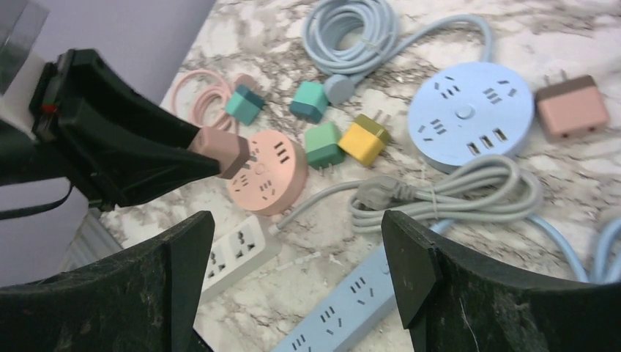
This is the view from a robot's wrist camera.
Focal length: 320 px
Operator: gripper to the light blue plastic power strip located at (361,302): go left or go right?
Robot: Right
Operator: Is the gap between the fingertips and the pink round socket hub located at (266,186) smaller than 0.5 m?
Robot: Yes
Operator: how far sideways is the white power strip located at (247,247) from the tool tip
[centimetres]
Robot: Left by 7.0 cm
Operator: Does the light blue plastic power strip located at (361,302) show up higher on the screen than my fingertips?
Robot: No
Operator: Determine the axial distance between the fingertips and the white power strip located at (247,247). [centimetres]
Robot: Roughly 9.7 cm
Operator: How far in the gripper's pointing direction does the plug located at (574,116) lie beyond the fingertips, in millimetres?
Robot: Roughly 118 mm
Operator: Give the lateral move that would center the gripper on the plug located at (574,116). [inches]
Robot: Right by 8.7 in
